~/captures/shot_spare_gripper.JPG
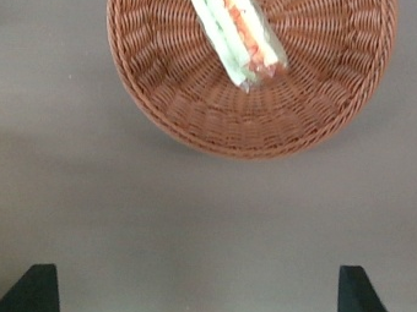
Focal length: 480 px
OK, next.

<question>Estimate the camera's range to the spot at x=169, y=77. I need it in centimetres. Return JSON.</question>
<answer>{"value_cm": 54.5}</answer>
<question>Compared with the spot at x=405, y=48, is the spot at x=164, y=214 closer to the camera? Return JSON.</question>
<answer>{"value": false}</answer>
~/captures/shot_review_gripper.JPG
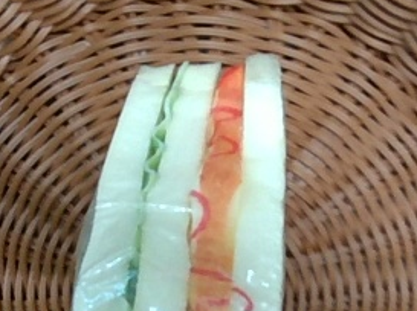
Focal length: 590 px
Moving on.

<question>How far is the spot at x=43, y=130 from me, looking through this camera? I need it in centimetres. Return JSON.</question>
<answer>{"value_cm": 22.8}</answer>
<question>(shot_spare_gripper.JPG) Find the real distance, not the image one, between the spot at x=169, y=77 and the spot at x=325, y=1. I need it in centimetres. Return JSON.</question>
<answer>{"value_cm": 19.3}</answer>
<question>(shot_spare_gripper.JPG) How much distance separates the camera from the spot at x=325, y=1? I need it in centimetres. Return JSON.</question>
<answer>{"value_cm": 49.5}</answer>
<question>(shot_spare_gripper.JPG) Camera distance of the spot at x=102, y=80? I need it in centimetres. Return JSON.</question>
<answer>{"value_cm": 56.6}</answer>
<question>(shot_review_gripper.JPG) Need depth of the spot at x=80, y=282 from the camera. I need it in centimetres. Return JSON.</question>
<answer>{"value_cm": 14.6}</answer>
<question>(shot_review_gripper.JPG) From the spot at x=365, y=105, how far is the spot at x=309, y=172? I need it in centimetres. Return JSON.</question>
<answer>{"value_cm": 3.2}</answer>
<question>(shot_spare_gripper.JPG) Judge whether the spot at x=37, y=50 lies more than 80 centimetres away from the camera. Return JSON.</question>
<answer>{"value": false}</answer>
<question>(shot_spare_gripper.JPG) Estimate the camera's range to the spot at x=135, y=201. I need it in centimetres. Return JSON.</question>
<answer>{"value_cm": 62.7}</answer>
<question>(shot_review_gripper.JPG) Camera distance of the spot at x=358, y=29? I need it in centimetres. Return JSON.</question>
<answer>{"value_cm": 22.0}</answer>
